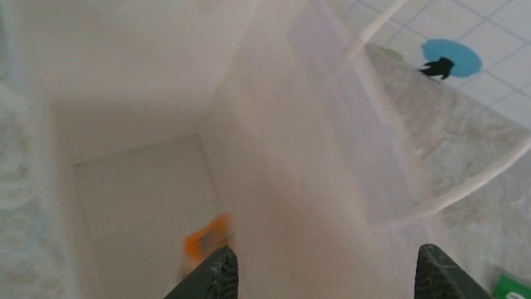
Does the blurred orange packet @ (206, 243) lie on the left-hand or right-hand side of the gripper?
left
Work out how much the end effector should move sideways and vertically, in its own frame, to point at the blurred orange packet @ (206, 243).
left by 9.9 cm and down by 18.2 cm
